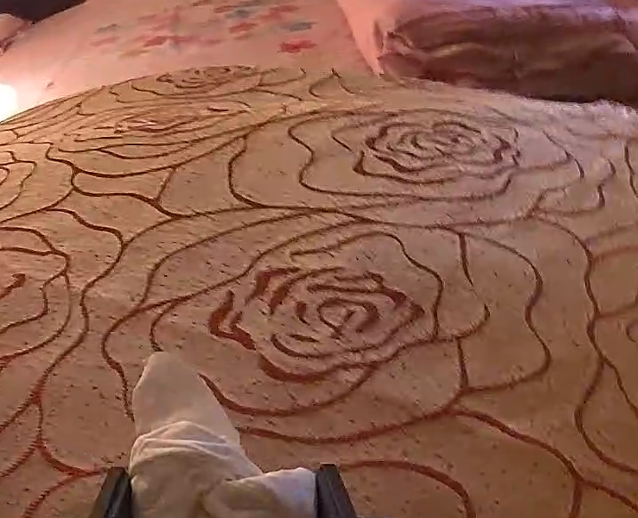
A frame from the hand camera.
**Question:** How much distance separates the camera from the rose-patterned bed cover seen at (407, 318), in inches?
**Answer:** 6.6

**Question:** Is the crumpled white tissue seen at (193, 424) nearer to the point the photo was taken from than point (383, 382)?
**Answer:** Yep

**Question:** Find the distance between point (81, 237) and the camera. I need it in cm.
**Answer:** 20.2

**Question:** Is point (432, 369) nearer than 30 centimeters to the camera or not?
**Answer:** Yep

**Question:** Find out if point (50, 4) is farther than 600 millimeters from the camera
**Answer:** Yep

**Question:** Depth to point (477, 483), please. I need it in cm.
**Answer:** 12.5

